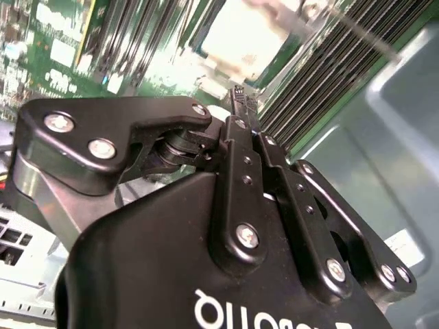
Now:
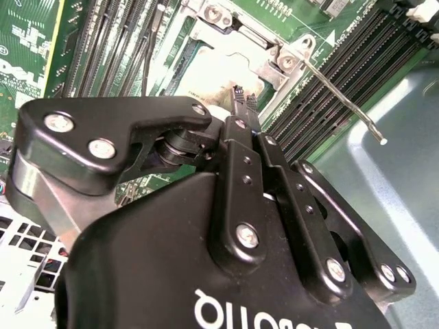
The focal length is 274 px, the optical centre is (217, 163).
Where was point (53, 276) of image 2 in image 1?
hidden
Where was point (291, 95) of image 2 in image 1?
[313, 46]
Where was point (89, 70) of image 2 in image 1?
[124, 16]
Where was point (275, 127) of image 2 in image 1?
[296, 80]
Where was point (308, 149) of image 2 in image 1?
[327, 104]
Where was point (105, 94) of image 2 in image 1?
[138, 42]
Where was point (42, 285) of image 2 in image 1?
hidden
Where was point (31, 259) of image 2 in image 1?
hidden
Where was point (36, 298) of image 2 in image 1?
hidden
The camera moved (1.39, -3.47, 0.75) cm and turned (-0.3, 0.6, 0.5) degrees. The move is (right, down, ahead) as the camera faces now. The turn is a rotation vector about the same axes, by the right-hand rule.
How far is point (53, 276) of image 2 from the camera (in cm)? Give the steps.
Match in image 1: hidden, so can't triangulate
Depth ≈ 23.1 cm
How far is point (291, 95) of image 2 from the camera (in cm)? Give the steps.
Match in image 1: (313, 46)
Lens distortion: small
With the camera's turn undone = (313, 46) rotated by (0.3, -0.6, -0.5) degrees = (309, 44)
Shift in y = 44 − 95 = -51 px
Pixels from centre = 44 − 163 = -119 px
Depth = (focal length × move down − pixels from centre × move ahead) ÷ shift = (274 × (-3.47) − (-119) × 0.75) ÷ (-51) = (-950.78 − (-89.25)) ÷ (-51) = -861.53 ÷ (-51) = 16.9 cm
